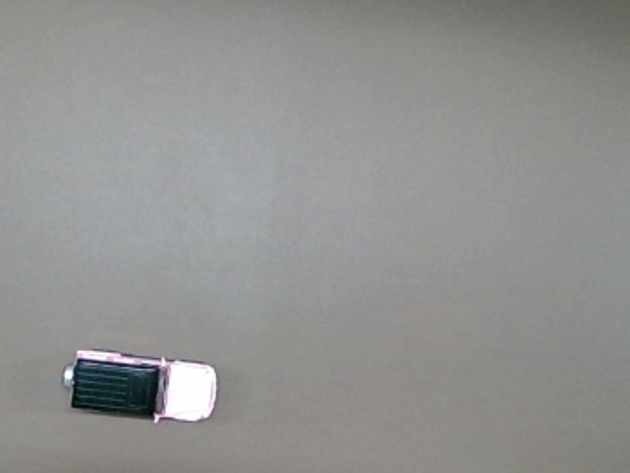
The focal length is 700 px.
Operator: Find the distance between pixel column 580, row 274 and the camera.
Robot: about 26.7 inches
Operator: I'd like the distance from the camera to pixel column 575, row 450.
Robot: about 26.1 inches
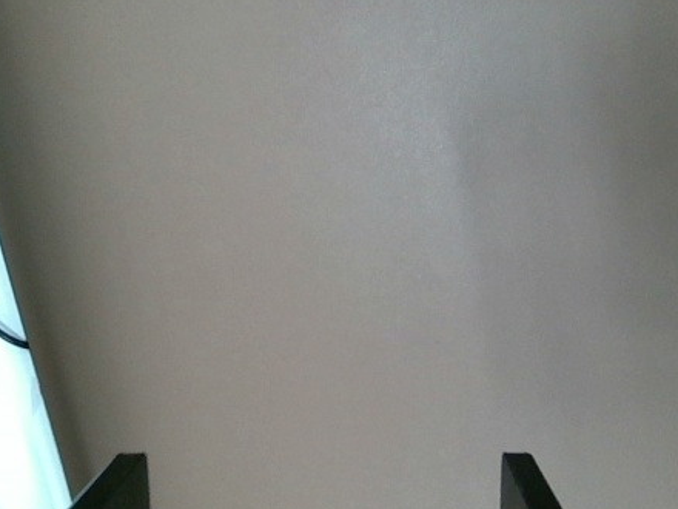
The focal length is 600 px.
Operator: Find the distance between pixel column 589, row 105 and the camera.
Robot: about 13.5 inches
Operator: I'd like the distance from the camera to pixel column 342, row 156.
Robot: about 15.7 inches
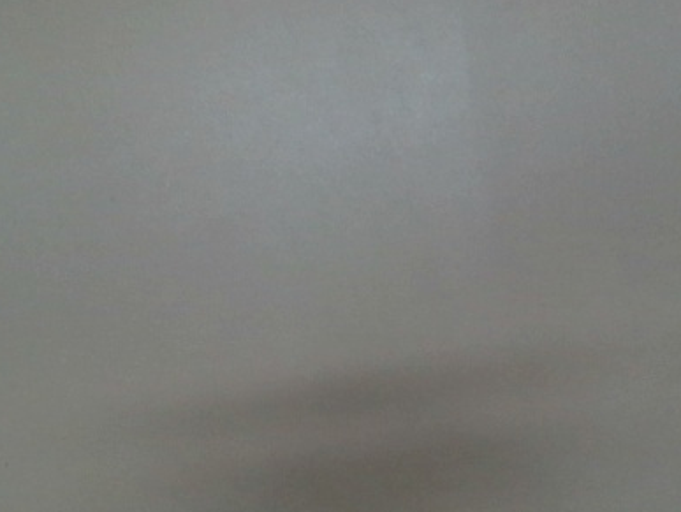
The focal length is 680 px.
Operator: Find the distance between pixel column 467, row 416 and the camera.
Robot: about 23.3 inches
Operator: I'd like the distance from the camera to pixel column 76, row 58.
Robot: about 22.8 inches
